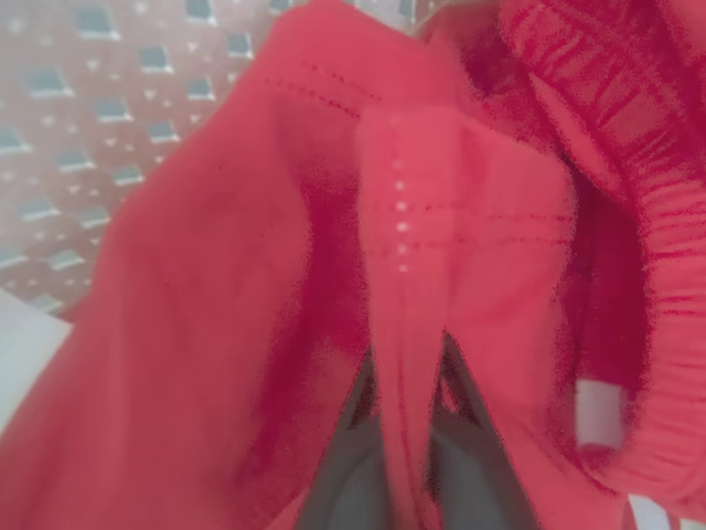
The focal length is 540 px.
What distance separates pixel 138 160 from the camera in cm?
17.1

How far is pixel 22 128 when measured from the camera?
0.433 ft

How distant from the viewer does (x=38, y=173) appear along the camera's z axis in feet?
0.477

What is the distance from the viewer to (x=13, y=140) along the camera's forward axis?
13.2 cm

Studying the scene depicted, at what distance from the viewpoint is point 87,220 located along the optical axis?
175mm

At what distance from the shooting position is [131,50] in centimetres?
13.6

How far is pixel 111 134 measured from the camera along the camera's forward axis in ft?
0.506
